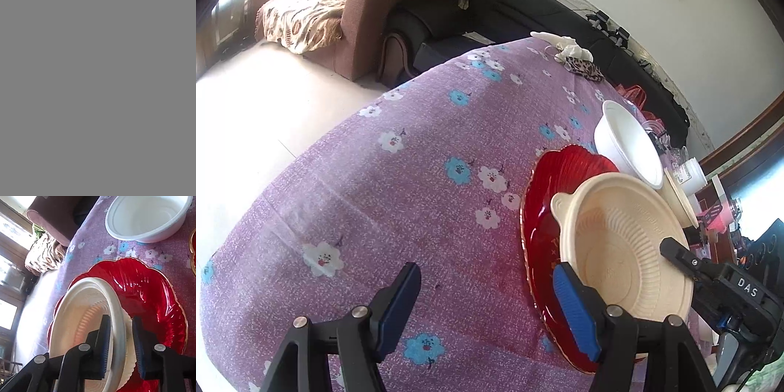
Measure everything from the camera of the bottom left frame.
Which of these is closer to the viewer: the cream ribbed bowl near (79, 307) or the white bowl near (150, 207)? cream ribbed bowl
Which of these is closer to the viewer: the red gold-rimmed plate near (146, 288) or the spot at pixel (50, 207)? red gold-rimmed plate near (146, 288)
Which of these is closer to the viewer: the spot at pixel (62, 278) or the spot at pixel (1, 343)? spot at pixel (62, 278)
